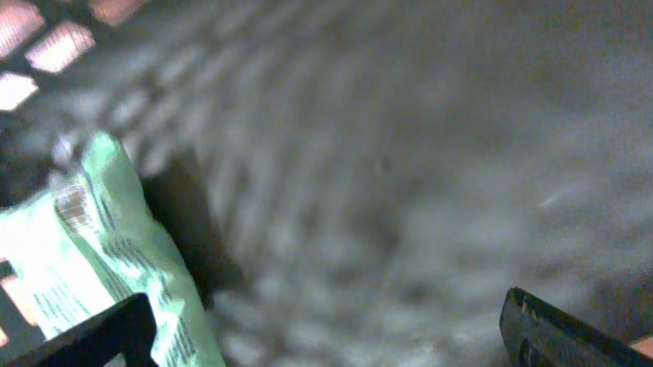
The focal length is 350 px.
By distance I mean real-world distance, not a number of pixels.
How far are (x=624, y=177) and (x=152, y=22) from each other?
0.222 m

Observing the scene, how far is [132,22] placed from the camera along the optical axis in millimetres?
155

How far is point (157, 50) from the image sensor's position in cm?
16.6

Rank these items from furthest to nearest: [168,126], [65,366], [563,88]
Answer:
[168,126] > [563,88] > [65,366]

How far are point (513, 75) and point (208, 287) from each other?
181 millimetres

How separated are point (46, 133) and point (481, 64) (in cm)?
21.3

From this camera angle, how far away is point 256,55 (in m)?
0.168

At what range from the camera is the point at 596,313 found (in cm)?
16.2

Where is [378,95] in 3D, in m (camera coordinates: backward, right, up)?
(-0.163, 0.024, 0.041)

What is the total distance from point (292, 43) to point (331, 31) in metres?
0.019

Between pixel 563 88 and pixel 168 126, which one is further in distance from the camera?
pixel 168 126

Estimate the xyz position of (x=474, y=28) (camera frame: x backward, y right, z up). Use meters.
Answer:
(-0.154, 0.066, 0.068)

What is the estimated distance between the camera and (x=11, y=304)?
162mm

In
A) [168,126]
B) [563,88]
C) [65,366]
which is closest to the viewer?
[65,366]

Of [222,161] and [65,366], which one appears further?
[222,161]

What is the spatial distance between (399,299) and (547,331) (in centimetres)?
10.4

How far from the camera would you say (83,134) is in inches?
7.04

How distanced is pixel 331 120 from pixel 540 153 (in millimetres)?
96

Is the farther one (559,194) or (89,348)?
(559,194)

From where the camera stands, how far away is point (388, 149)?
0.166 metres

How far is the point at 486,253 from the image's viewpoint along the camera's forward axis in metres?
0.165

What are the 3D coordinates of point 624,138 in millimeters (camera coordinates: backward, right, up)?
(-151, 131, 20)

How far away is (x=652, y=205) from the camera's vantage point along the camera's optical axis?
0.501 ft
